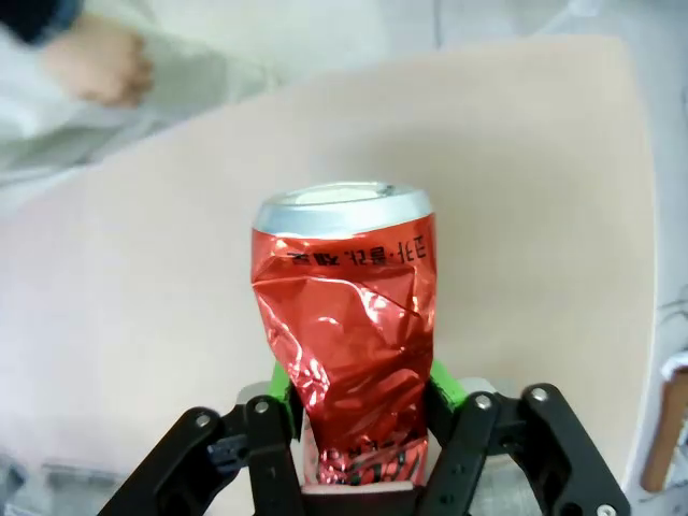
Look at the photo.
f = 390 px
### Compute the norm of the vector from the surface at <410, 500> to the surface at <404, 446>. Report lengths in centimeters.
4.1 centimeters

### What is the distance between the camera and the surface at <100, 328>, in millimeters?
294 millimeters

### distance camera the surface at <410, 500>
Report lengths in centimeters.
7.9 centimeters

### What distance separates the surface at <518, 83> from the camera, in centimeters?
20.3 centimeters

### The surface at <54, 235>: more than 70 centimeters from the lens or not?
No

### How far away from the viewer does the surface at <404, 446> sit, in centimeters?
11.9 centimeters

